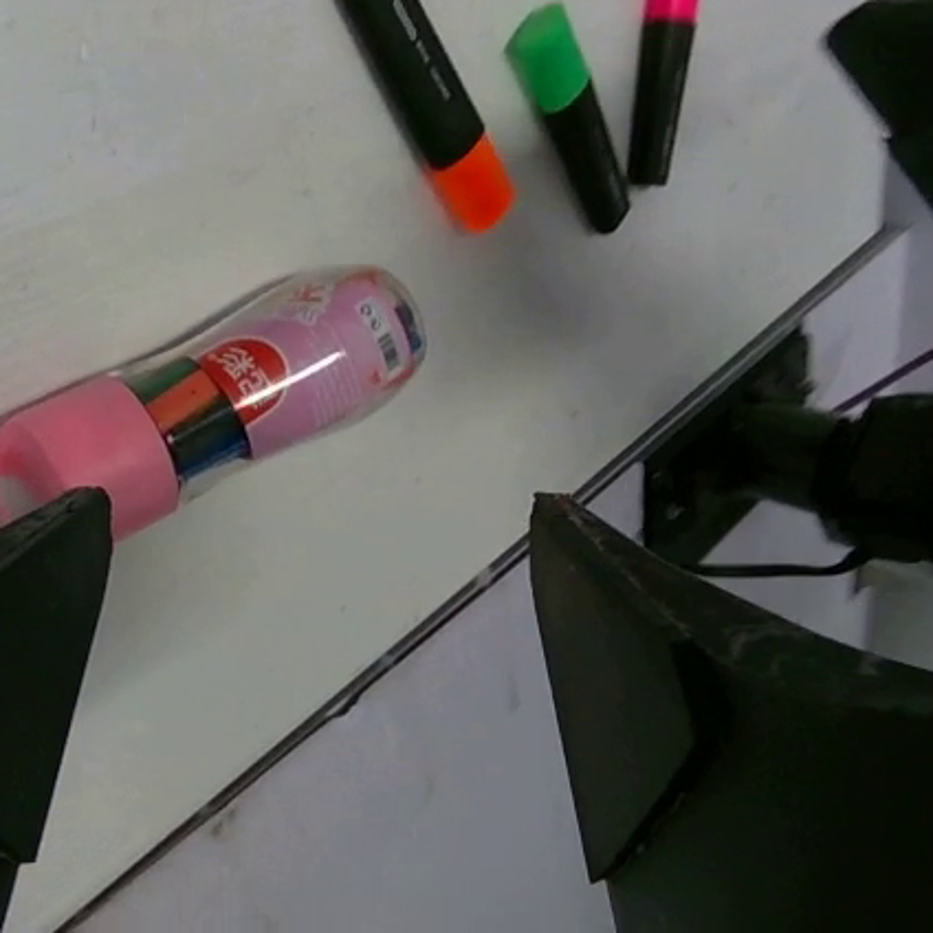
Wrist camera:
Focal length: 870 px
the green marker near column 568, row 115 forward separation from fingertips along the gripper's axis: 235mm
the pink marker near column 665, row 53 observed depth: 386mm
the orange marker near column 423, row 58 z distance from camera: 289mm
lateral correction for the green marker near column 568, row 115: right
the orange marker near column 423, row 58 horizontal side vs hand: right
